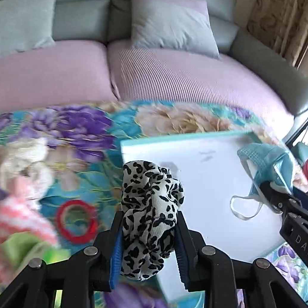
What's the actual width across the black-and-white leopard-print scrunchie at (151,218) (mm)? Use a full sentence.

To grasp the black-and-white leopard-print scrunchie at (151,218), the gripper must open about 30 mm.

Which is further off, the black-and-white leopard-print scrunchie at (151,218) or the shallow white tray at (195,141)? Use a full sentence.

Of the black-and-white leopard-print scrunchie at (151,218) and the shallow white tray at (195,141), the one farther from the camera is the shallow white tray.

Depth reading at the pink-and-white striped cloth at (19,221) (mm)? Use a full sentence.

The pink-and-white striped cloth at (19,221) has a depth from the camera of 147 mm.

